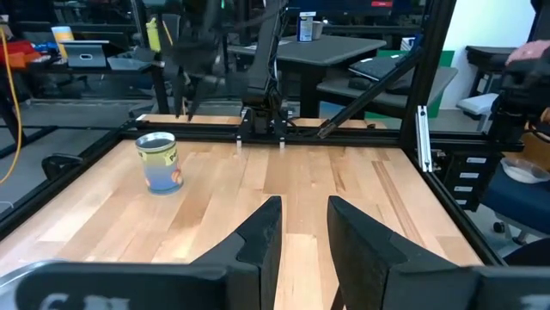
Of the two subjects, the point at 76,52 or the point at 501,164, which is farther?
the point at 76,52

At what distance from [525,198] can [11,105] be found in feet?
11.271

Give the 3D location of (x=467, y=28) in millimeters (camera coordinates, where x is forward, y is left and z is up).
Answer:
(2961, -2048, 1387)

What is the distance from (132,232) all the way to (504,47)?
12.935 feet

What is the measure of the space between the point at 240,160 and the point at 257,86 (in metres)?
0.171

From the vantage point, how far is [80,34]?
2019 mm

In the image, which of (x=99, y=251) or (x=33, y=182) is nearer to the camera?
(x=99, y=251)

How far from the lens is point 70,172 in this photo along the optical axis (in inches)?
21.79

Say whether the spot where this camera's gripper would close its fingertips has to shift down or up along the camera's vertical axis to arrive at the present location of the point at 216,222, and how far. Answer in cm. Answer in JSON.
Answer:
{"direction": "down", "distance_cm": 8.8}

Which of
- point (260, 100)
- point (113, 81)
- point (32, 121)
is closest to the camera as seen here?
point (260, 100)

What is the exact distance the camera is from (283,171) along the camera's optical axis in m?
0.599

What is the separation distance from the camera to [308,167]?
61.4 cm

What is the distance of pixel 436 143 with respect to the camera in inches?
26.90

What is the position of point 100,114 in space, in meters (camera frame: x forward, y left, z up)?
(3.204, 2.063, 0.508)

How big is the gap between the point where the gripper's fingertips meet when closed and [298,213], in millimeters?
381

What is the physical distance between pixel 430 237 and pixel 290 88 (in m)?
0.734

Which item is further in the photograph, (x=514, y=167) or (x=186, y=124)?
(x=514, y=167)

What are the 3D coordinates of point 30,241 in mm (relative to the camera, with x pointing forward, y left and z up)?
(415, 373, -126)

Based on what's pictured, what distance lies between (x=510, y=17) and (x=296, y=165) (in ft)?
11.757

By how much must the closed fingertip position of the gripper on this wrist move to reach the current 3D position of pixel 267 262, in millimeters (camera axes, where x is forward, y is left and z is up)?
(-44, 12, -5)

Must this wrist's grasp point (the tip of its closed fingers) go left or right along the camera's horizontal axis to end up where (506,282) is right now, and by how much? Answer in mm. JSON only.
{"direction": "right", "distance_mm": 19}

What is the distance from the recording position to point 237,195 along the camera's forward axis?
0.524 metres

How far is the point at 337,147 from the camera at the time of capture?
2.285 feet

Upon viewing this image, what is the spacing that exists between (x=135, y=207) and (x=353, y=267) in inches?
19.55

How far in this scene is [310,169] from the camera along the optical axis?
60.7 centimetres

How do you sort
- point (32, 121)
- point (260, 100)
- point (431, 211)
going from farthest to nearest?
point (32, 121) > point (260, 100) > point (431, 211)

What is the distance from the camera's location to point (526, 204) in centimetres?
99.5
